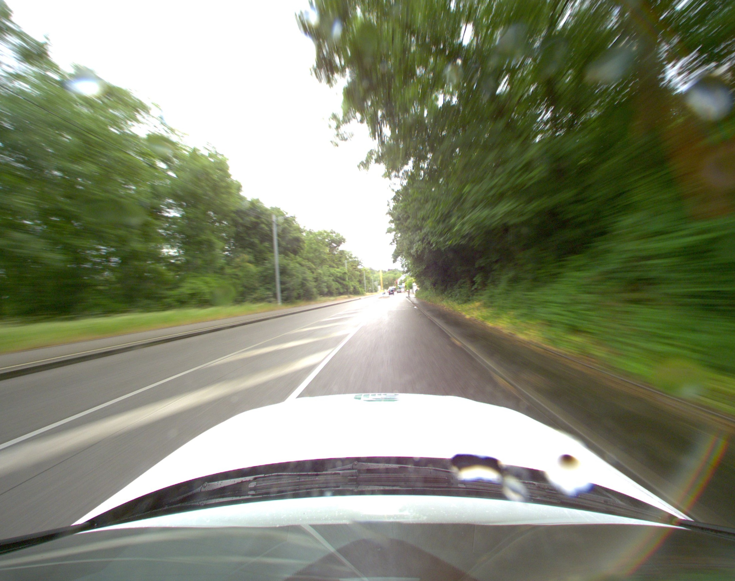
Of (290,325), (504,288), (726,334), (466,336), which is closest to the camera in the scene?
(726,334)

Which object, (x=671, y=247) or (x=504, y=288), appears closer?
(x=671, y=247)

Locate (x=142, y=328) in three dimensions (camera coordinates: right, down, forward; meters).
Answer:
(-9.62, 1.64, 11.50)

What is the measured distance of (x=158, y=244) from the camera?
17786 millimetres

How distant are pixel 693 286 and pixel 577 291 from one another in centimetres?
256

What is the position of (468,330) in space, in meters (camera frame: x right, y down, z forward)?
(3.13, 1.35, 9.00)

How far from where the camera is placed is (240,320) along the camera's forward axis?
14945 millimetres

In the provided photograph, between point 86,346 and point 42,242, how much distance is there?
7.38 metres

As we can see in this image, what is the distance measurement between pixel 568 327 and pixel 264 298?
24452 mm

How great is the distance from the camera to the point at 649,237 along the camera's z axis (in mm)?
4534

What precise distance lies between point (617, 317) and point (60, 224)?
23.5 m

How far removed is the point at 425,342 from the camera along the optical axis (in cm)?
796

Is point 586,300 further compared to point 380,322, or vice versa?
point 380,322

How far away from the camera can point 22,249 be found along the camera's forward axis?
10.7 metres

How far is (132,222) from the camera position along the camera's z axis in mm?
17501

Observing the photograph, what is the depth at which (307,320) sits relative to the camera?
14.9m

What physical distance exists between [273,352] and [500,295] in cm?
905

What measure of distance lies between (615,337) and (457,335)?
4.07 metres

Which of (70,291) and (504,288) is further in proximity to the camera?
(70,291)

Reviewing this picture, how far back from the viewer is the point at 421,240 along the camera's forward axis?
60.6 ft

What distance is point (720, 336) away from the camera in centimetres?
340

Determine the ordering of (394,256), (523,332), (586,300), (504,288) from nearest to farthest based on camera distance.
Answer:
(586,300) → (523,332) → (504,288) → (394,256)

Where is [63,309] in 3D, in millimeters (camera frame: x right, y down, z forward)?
(-16280, 1062, 14466)
